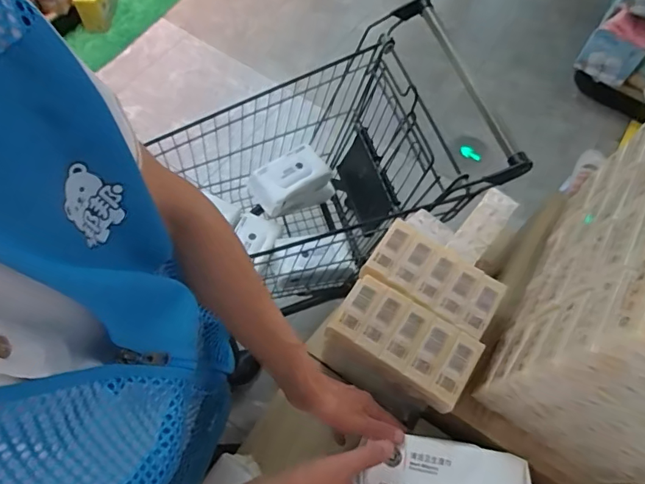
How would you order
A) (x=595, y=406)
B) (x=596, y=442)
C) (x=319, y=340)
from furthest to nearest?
(x=319, y=340)
(x=596, y=442)
(x=595, y=406)

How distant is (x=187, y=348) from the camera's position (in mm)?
355

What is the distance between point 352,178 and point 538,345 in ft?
2.668

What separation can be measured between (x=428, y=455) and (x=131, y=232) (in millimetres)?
404

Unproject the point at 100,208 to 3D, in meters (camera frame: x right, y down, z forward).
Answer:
(-0.160, -0.024, 0.331)

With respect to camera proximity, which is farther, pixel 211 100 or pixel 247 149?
pixel 211 100

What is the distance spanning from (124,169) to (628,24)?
7.151 feet

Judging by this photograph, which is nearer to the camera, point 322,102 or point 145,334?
point 145,334

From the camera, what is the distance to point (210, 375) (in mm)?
515

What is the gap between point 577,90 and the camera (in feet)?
7.039

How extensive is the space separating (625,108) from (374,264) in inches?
79.99

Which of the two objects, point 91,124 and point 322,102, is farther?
point 322,102

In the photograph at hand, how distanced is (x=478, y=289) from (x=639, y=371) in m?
0.256

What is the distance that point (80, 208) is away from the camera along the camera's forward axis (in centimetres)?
31.5

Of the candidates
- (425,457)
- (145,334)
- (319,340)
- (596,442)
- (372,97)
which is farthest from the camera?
(372,97)

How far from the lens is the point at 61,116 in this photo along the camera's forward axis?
276 millimetres

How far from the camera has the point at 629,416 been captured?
15.57 inches

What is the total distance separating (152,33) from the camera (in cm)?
232.9

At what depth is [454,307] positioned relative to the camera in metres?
0.576

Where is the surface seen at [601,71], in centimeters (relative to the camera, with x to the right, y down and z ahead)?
(121.2, -74.3, 199.8)

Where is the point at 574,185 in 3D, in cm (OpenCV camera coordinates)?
(40.7, -9.2, 74.3)

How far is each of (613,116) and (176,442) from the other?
7.649 feet

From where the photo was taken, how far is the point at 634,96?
200.5 cm
